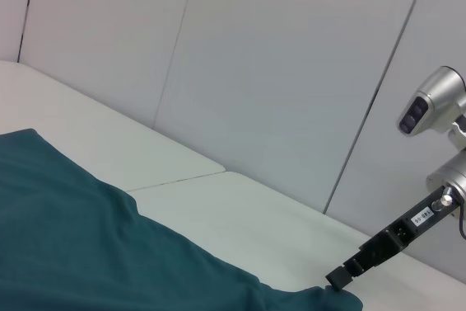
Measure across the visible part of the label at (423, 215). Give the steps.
Actual size: about 2.1 cm
Opposite edges: (414, 223), (430, 210)
Apparent size = sqrt((430 - 414)^2 + (223 - 210)^2) = 21 px
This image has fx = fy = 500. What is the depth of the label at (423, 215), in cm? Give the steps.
Distance = focal length * actual size / apparent size = 500 * 2.1 / 21 = 50.0 cm
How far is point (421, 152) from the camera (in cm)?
76.3
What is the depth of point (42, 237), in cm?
48.7
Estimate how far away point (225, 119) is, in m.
0.923
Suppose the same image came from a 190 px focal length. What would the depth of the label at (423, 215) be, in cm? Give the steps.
Distance = focal length * actual size / apparent size = 190 * 2.1 / 21 = 19.0 cm
